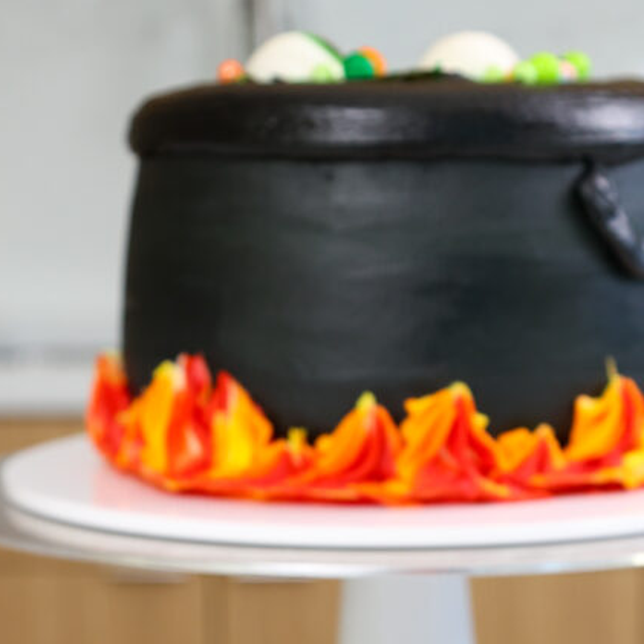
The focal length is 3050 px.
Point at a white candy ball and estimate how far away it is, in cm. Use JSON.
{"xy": [471, 54], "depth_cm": 92.3}
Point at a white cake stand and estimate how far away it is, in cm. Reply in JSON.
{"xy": [393, 624], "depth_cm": 93.9}
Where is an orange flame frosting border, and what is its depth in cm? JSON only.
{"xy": [410, 450], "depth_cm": 87.9}
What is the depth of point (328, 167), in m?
0.88
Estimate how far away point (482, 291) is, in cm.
88.7
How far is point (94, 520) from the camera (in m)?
0.86
